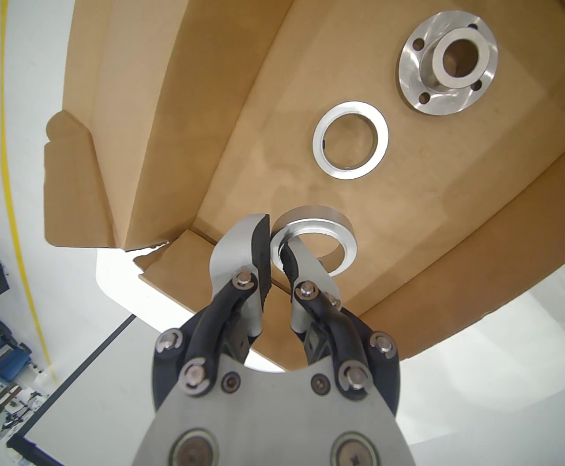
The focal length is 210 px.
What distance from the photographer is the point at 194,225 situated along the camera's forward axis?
0.221m

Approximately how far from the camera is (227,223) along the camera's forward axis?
0.686ft

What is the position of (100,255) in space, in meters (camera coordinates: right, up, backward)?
(-0.256, -0.028, -0.298)

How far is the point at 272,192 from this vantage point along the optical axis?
184mm

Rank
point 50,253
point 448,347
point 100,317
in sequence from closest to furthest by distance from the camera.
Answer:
point 448,347 → point 50,253 → point 100,317

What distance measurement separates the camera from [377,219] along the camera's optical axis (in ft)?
0.561

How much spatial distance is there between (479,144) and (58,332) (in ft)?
12.058

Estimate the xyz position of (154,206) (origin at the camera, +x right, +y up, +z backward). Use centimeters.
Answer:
(-9.6, 2.3, -16.5)

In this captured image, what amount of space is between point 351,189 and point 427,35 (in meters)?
0.102

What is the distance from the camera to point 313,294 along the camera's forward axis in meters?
0.088

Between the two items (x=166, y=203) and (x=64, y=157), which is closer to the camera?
(x=166, y=203)

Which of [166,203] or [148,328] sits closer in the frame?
[166,203]

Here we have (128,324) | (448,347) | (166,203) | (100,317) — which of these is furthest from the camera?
(100,317)

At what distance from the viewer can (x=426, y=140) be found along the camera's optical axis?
0.456 feet

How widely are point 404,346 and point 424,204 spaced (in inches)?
4.34

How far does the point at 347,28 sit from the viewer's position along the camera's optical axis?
12.3 cm

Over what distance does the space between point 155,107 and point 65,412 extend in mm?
617

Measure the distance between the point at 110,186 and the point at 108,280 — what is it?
0.194 meters

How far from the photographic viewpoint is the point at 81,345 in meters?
2.319

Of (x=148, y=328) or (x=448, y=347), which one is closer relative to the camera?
(x=448, y=347)

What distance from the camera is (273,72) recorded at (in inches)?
5.66

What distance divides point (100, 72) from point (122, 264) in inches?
9.12

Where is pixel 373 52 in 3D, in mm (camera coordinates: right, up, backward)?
(62, 115, -125)
